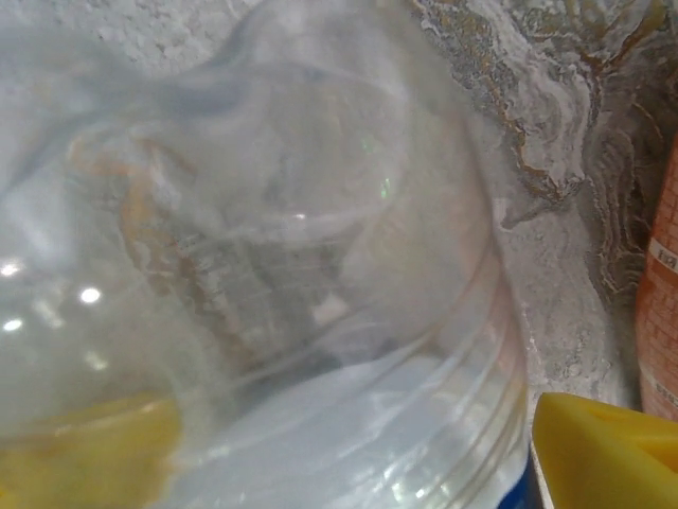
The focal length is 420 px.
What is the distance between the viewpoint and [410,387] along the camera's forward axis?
0.10 meters

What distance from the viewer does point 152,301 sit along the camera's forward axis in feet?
0.28

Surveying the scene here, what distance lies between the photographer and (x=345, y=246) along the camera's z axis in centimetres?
9.2

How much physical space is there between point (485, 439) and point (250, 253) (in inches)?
3.12

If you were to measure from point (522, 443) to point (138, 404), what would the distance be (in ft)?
0.33

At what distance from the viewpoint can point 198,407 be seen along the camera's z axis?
9.3 cm

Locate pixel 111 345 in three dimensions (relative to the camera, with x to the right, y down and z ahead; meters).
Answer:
(-0.049, 0.019, 0.086)

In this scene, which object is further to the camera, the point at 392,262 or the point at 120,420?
the point at 392,262

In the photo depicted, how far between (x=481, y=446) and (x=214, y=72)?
0.361ft

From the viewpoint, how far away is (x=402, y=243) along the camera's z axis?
95 mm

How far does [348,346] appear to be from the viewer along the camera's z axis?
0.322 ft

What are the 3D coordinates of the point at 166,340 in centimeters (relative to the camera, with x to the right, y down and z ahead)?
(-3.8, 1.8, 8.9)

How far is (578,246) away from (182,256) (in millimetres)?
95

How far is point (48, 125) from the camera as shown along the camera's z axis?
0.245 ft

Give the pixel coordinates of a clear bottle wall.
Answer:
(297,265)

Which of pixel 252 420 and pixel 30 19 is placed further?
pixel 252 420

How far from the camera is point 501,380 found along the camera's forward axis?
109mm
